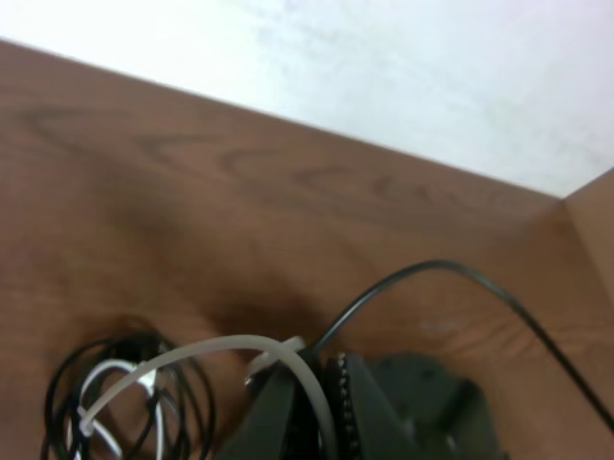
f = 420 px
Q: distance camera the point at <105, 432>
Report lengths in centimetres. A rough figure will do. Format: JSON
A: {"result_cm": 33}
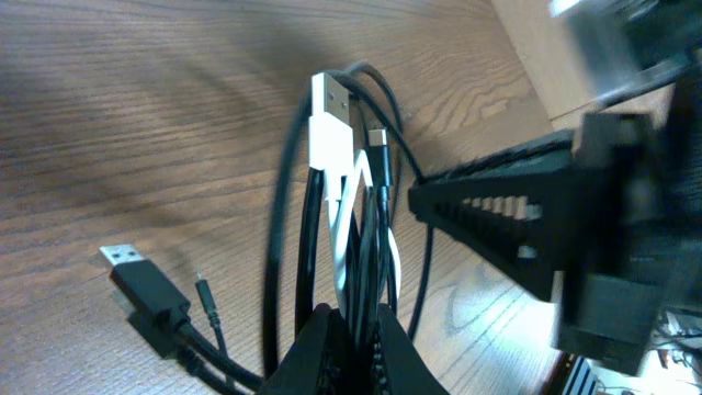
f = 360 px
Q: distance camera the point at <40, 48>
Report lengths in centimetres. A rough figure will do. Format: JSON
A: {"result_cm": 25}
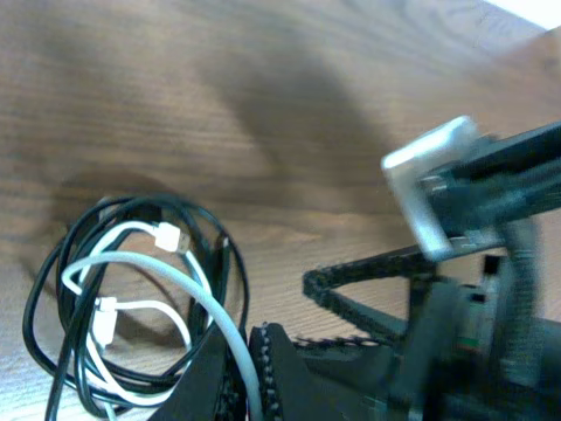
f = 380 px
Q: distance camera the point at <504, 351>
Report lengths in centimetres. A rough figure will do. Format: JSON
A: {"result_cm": 13}
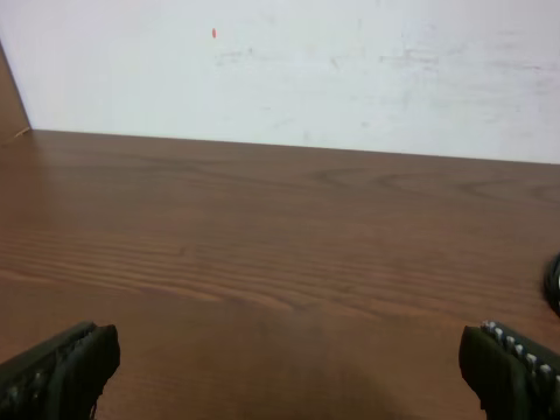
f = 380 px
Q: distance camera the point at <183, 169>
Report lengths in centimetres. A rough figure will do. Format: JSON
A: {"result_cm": 55}
